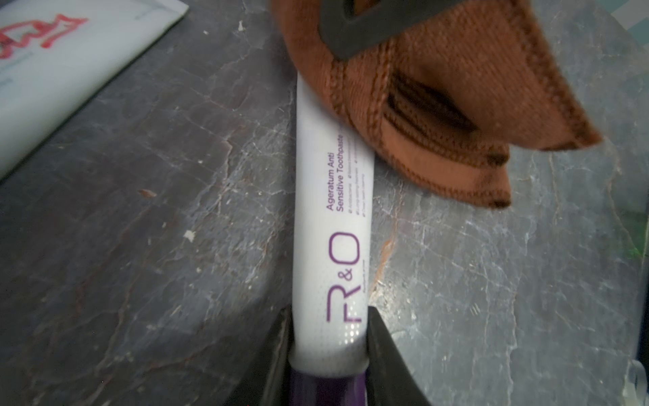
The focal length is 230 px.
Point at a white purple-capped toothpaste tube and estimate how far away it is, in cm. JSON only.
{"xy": [334, 182], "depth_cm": 9.7}
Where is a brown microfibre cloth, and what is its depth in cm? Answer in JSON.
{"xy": [460, 89], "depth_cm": 8.2}
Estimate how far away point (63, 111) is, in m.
0.09
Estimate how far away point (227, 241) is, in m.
0.10
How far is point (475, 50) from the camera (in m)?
0.07
